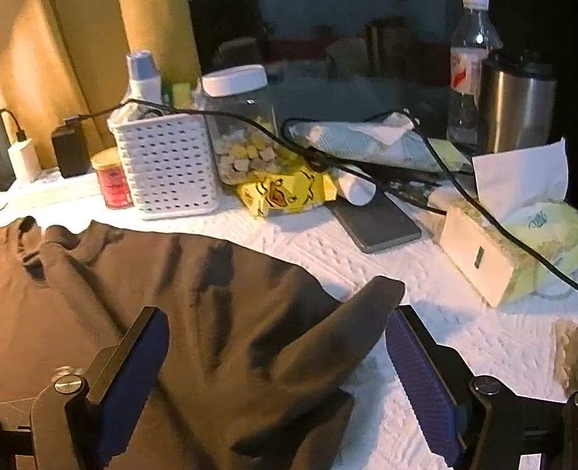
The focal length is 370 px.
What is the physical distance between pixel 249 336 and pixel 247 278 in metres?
0.061

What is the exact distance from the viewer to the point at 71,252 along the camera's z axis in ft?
1.047

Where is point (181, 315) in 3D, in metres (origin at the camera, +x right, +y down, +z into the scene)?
(-0.082, 0.062, 0.270)

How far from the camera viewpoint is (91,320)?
26.6 centimetres

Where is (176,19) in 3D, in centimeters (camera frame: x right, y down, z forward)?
(-12.0, -23.0, 33.4)

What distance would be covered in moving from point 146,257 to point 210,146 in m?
0.130

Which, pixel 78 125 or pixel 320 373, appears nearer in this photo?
pixel 320 373

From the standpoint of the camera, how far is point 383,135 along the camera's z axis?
344 mm

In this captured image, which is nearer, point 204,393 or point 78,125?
point 204,393

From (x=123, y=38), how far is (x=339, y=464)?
508mm

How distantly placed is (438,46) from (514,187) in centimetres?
54.6

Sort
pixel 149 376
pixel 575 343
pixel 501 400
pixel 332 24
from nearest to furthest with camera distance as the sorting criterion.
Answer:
1. pixel 501 400
2. pixel 149 376
3. pixel 575 343
4. pixel 332 24

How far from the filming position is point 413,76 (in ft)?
2.170

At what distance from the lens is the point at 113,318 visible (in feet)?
0.883

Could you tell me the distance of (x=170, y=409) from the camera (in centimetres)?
20.3

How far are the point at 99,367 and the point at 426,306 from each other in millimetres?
244

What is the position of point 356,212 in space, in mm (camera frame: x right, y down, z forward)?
(67, -22, 364)

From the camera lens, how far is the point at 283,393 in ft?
0.651

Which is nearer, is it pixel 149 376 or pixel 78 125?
pixel 149 376

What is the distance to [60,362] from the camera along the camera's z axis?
23.1 centimetres

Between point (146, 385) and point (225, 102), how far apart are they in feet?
0.961

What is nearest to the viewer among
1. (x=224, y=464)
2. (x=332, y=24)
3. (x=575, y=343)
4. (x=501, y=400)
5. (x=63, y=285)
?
(x=501, y=400)

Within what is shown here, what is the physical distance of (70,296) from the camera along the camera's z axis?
0.278 m
